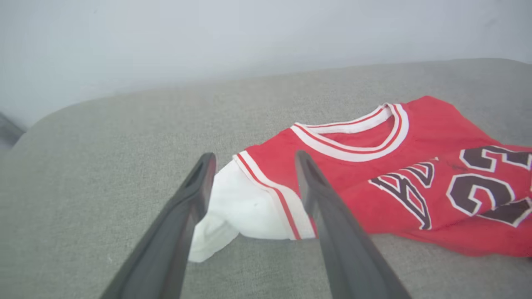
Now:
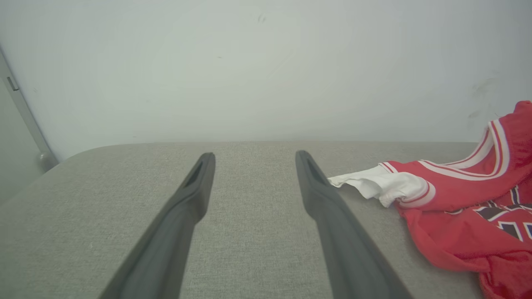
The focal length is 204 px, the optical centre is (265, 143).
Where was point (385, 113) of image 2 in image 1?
[404, 25]
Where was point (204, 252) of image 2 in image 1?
[256, 244]
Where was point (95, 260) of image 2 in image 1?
hidden
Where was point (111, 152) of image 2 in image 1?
[82, 117]
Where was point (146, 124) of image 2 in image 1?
[112, 67]
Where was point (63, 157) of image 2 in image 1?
[25, 123]
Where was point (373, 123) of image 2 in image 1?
[389, 39]
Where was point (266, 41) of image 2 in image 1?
out of view
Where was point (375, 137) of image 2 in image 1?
[388, 55]
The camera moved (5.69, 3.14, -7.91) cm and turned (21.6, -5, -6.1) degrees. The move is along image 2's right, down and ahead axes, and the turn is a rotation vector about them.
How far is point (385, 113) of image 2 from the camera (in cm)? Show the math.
In image 1: (404, 25)
Lens distortion: too large to triangulate
Depth ≈ 63.6 cm
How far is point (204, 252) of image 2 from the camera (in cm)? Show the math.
In image 1: (256, 244)
Lens distortion: small
With the camera's turn undone = (256, 244) rotated by (-21.6, 5, 6.1) degrees = (255, 367)
Parallax in y = 367 - 252 = 115 px
Pixels from centre = 367 - 143 = 224 px
Depth = (focal length · move down - pixels from centre · move ahead) / parallax = (204 · 3.14 - 224 · (-7.91)) / 115 = (640.56 - (-1771.84)) / 115 = 2412.4 / 115 = 21.0 cm
